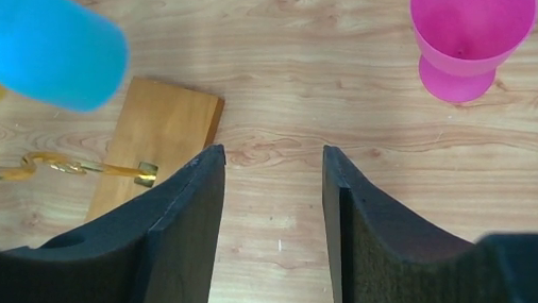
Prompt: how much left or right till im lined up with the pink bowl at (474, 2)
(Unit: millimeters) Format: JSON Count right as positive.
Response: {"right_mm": 158}

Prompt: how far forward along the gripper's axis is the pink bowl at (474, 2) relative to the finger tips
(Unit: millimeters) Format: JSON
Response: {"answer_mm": 222}

